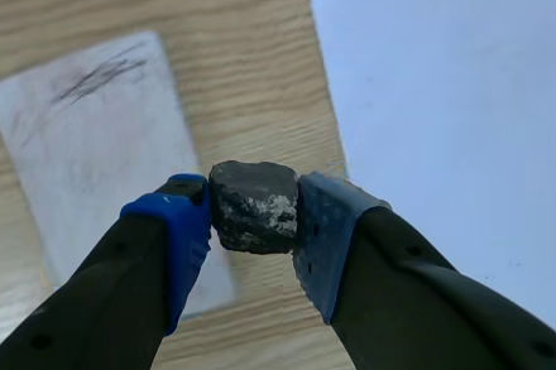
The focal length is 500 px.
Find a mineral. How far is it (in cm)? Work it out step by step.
Location: (255, 206)
Edges: (250, 252), (254, 163)
Apparent size = √((254 - 250)² + (252 - 163)²) = 89 px
Actual size ≈ 2.5 cm
Distance from the camera = focal length · actual size / apparent size = 500 · 2.5 / 89 = 14.0 cm
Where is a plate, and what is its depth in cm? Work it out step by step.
Location: (101, 149)
Edges: (21, 184), (187, 128)
Apparent size = √((187 - 21)² + (184 - 128)²) = 175 px
Actual size ≈ 6.2 cm
Distance from the camera = focal length · actual size / apparent size = 500 · 6.2 / 175 = 17.7 cm
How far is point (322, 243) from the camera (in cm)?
12.4
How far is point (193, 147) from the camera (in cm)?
17.0
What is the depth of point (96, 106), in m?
0.17
